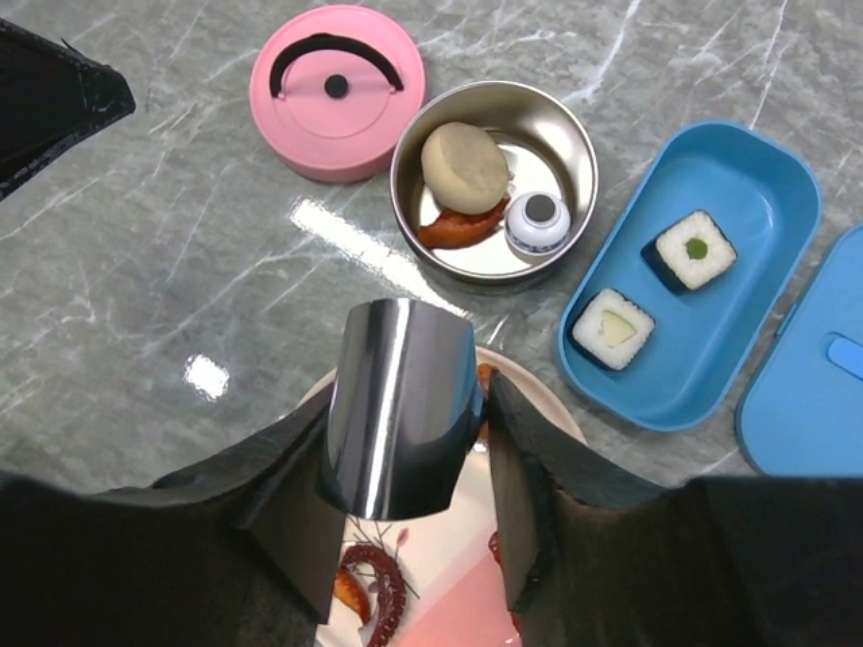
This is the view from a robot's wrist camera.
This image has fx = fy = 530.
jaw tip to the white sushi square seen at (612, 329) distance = 8.1 in
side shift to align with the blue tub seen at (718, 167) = 7.4 in right
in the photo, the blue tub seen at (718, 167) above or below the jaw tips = above
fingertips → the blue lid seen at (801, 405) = 11.7 in
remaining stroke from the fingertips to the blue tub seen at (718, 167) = 8.8 in
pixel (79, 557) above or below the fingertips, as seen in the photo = below
